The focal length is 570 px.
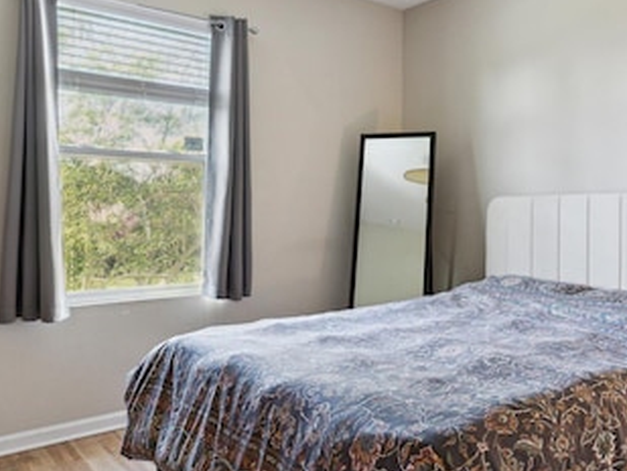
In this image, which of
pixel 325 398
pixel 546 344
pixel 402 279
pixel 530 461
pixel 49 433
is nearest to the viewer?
pixel 530 461

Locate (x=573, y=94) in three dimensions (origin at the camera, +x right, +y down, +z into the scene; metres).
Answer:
(1.56, -0.85, 3.21)

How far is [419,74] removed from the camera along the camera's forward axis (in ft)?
14.3

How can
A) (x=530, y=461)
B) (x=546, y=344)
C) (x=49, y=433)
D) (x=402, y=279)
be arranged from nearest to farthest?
(x=530, y=461) < (x=546, y=344) < (x=49, y=433) < (x=402, y=279)

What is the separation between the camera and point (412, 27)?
4.42 metres

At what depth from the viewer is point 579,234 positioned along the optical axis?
302 centimetres

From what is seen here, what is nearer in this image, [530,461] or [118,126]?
[530,461]

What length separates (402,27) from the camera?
4512mm

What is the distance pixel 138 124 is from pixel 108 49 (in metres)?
0.44

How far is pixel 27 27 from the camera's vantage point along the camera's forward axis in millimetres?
3024

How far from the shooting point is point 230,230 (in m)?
3.63

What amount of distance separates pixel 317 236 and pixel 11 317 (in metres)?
1.88

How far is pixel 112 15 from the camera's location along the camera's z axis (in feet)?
11.2

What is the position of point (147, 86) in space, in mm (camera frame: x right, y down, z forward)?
(-938, -879, 3532)

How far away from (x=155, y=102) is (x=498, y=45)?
7.26ft

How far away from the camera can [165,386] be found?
89.2 inches

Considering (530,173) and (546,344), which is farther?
(530,173)

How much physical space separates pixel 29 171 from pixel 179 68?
108 centimetres

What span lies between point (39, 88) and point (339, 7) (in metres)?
2.12

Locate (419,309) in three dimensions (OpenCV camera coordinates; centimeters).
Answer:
(54, 36, 282)

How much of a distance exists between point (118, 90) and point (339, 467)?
2.73 meters

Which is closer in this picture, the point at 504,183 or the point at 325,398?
the point at 325,398

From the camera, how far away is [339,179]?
4232mm
